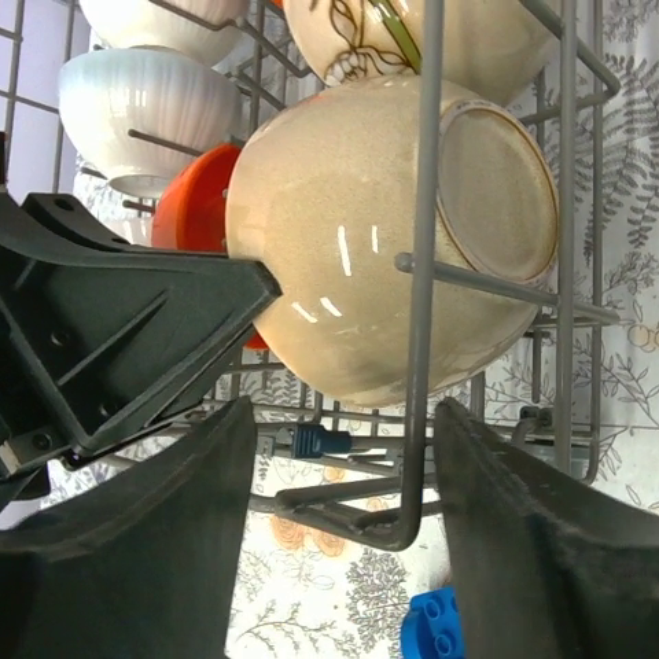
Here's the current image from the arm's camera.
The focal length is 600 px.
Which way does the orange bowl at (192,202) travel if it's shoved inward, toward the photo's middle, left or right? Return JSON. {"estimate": "right"}
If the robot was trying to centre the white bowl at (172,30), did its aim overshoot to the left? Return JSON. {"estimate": "no"}
